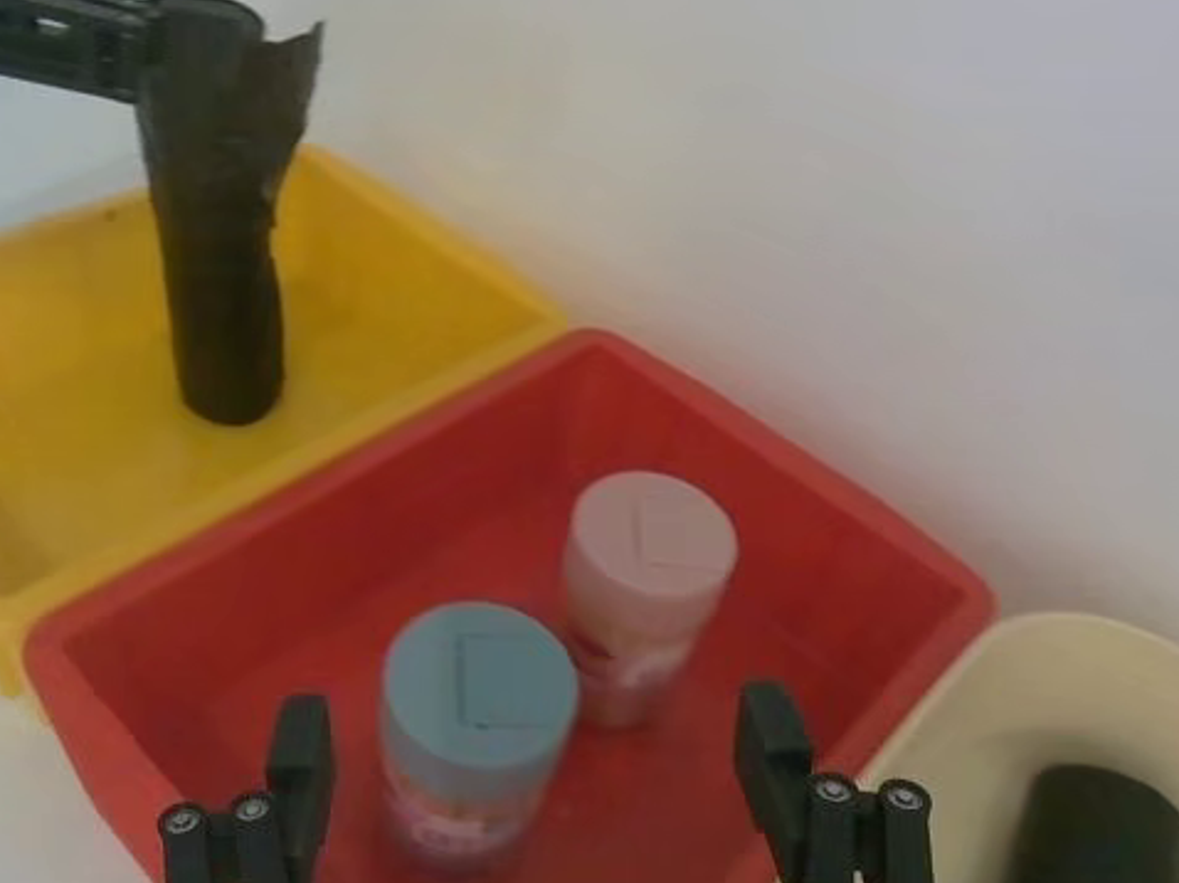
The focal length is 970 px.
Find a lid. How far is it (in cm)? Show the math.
Location: (479, 681)
Opposite edges: (479, 603), (479, 797)
Span in the image = 797 - 603 = 194 px
Actual span ≈ 5.0 cm
Distance = focal length · actual span / span in the image = 970 · 5.0 / 194 = 25.0 cm
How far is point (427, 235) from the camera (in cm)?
42.8
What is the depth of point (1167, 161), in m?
0.270
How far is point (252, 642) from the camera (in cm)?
33.0
